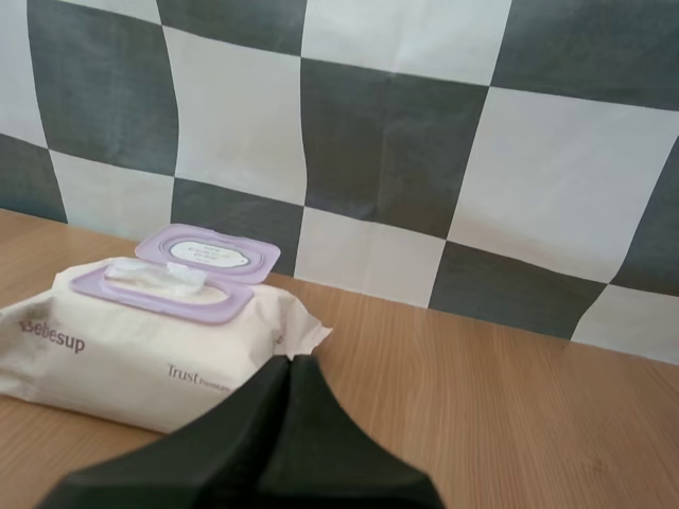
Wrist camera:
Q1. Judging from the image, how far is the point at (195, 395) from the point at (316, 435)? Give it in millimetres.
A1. about 184 mm

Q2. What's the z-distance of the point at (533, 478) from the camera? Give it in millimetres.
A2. about 279 mm

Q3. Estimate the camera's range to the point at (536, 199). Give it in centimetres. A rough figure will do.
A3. about 37 cm

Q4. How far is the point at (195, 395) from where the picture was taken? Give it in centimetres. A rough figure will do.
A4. about 23 cm

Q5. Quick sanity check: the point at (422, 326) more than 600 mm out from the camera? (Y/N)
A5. N

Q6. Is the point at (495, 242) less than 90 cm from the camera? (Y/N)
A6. Y

